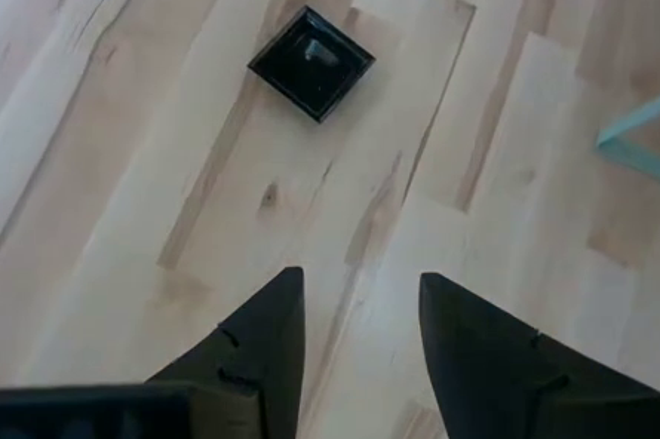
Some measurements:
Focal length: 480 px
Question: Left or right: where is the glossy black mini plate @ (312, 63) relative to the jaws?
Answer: Left.

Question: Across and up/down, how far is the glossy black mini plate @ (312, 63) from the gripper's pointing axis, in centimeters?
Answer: Left by 1.9 centimeters, up by 3.6 centimeters.

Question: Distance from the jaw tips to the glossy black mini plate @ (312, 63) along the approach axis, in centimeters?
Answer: 24.2 centimeters.

